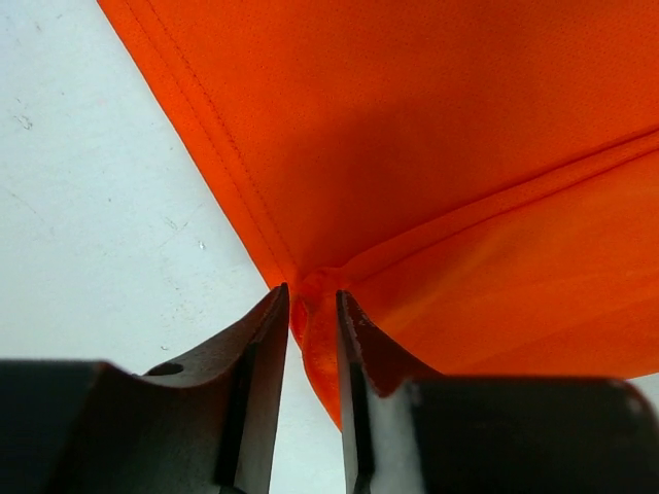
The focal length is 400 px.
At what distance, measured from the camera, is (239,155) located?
0.154 m

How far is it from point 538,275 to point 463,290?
31 mm

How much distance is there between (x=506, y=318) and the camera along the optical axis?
0.581 ft

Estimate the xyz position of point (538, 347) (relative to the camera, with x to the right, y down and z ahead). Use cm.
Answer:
(9.6, 4.5, 18.2)

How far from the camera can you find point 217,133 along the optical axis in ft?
0.494

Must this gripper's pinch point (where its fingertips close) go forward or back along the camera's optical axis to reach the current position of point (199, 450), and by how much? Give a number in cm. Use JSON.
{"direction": "back", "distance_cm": 9.0}

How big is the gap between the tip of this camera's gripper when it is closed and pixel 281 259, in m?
0.030

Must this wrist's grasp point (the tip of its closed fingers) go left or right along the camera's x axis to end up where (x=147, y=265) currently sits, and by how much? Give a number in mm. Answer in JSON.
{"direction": "left", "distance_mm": 75}

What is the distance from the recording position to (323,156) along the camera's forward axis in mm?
153

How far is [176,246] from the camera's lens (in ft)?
0.576

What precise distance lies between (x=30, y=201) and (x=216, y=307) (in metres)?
0.092

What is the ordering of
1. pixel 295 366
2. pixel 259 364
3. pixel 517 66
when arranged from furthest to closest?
1. pixel 295 366
2. pixel 517 66
3. pixel 259 364

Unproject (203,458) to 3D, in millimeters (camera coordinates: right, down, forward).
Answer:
(-19, 32, 62)

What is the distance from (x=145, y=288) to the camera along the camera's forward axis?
187 mm

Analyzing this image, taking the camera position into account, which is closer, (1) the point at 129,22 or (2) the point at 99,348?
(1) the point at 129,22

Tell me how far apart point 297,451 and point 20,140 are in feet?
0.671

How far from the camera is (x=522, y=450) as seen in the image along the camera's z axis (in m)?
0.030

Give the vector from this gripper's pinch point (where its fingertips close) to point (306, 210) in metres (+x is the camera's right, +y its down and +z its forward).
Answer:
(-0.003, -0.033, 0.013)

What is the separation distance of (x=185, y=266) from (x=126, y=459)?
0.476 feet

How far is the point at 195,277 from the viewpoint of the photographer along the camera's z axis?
0.598ft

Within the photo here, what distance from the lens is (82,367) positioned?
0.035m

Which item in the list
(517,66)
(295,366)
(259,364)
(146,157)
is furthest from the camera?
(295,366)

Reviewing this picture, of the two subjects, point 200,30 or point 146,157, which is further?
point 146,157

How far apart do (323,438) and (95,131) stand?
18.9 cm

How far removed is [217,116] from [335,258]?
0.236 ft

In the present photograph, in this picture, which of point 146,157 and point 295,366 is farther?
point 295,366

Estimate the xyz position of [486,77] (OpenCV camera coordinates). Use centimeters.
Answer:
(5.4, -5.9, 13.6)
